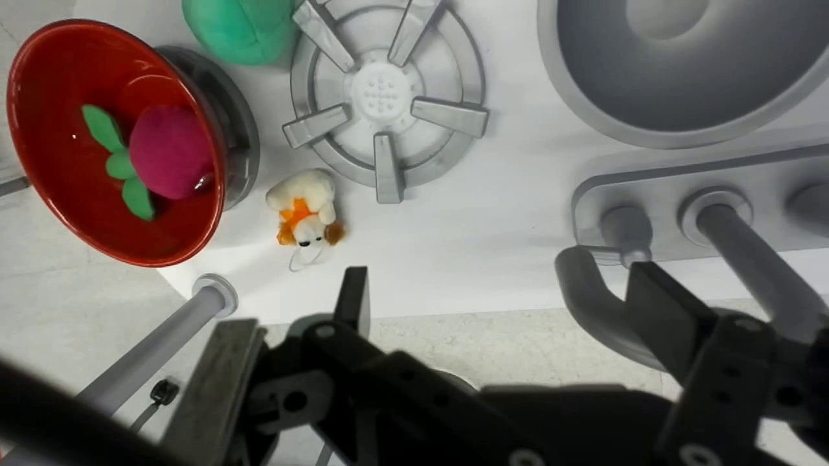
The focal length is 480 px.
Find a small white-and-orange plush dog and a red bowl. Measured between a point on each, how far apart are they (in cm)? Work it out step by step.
Small white-and-orange plush dog: pixel (304, 208), depth ≈ 33.8 cm
Red bowl: pixel (57, 143), depth ≈ 33.9 cm
Difference across the image ≈ 18.1 cm
Depth difference = 33.9 - 33.8 = 0.1 cm
Total distance = sqrt(difference across the image^2 + depth difference^2) = sqrt(18.1^2 + 0.1^2) = 18.1 cm
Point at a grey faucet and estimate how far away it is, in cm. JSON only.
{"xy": [744, 252], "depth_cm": 22.9}
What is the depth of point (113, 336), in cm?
118.2
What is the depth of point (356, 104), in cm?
31.8
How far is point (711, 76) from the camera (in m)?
0.266
